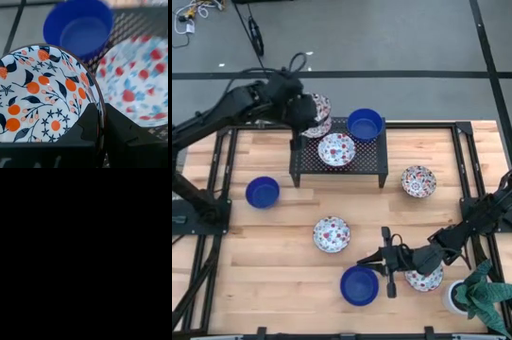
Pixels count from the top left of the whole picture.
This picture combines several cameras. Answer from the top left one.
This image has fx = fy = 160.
Prompt: camera to the spot at pixel 92,121 distance pls
Measure in mm. Digits only.
Response: 77

Prompt: camera to the floral mini bowl at 27,107 distance pls
Measure in mm. Digits only.
Response: 158

Prompt: camera to the spot at pixel 49,132 distance pls
Measure in mm. Digits only.
Response: 151

Prompt: camera to the spot at pixel 126,65 distance pls
Measure in mm. Digits only.
Response: 240

Prompt: camera to the spot at pixel 98,29 distance pls
Measure in mm. Digits only.
Response: 295

Prompt: camera to the spot at pixel 62,109 distance pls
Measure in mm. Digits only.
Response: 152

Prompt: Tell me the distance between the camera and the spot at pixel 133,115. Measure in mm. Digits only.
Response: 208

